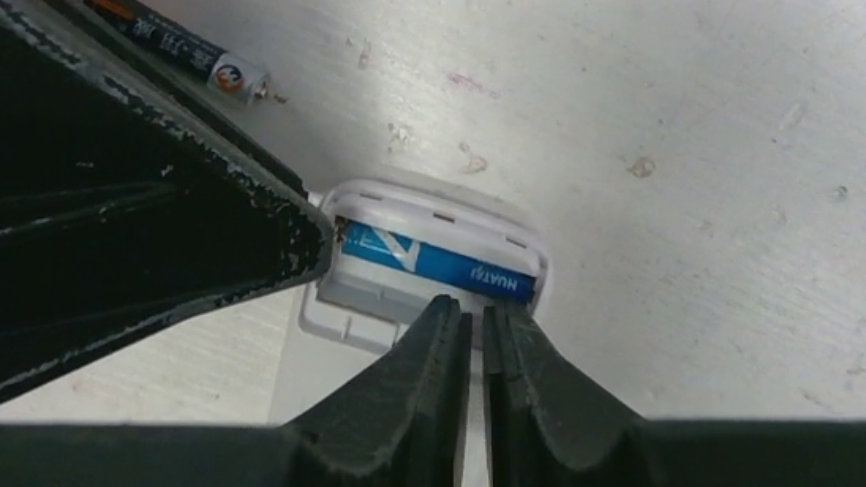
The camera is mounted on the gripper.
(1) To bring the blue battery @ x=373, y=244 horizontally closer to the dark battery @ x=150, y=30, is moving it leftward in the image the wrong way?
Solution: No.
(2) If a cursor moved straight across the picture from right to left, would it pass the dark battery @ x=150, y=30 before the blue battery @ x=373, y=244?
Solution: No.
